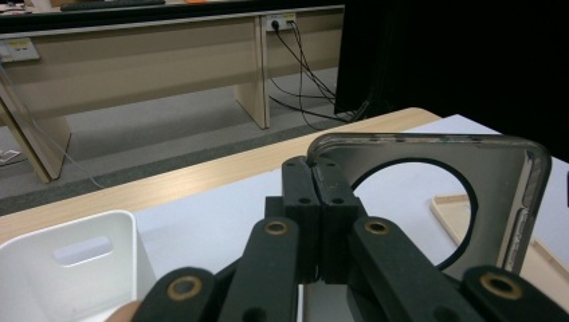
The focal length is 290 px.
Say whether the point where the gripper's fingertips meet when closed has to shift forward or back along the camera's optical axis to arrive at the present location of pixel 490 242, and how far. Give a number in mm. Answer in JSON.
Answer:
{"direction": "forward", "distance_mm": 21}

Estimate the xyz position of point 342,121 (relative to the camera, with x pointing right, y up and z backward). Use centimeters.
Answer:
(39.2, 26.5, -193.1)

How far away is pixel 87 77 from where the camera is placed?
1.357 meters

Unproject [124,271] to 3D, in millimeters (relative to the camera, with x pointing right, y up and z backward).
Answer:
(-142, -98, -257)

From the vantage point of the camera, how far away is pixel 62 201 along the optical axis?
0.415 metres

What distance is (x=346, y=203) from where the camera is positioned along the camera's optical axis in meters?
0.076

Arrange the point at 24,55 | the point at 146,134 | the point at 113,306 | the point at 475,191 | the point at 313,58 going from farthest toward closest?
the point at 146,134, the point at 313,58, the point at 24,55, the point at 113,306, the point at 475,191

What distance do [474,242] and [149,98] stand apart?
1.651 metres

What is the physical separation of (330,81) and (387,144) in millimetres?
2332

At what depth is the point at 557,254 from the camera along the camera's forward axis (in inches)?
11.93

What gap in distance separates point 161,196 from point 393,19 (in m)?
1.244

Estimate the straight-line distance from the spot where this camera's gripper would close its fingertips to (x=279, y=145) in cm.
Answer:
41.7

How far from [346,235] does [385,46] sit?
1437 mm

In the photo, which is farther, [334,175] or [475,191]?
[475,191]

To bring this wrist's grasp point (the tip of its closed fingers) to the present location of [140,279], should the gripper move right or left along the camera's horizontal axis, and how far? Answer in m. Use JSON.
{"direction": "left", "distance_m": 0.108}

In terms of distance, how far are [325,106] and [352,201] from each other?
2120mm

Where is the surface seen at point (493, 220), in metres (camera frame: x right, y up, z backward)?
(0.093, -0.026, -0.129)

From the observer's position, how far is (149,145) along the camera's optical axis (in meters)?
1.779

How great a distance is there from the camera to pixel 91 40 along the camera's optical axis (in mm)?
1287

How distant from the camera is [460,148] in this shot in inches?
4.34

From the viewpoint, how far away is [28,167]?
1618 mm

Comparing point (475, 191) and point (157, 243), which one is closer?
point (475, 191)

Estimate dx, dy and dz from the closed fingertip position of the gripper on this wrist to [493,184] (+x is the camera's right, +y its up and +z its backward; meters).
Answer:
(0.077, -0.002, -0.006)

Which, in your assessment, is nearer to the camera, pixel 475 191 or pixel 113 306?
pixel 475 191

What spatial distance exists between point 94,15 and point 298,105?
4.878 ft

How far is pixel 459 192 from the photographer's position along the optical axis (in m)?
0.384

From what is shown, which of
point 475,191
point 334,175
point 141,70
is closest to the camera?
point 334,175
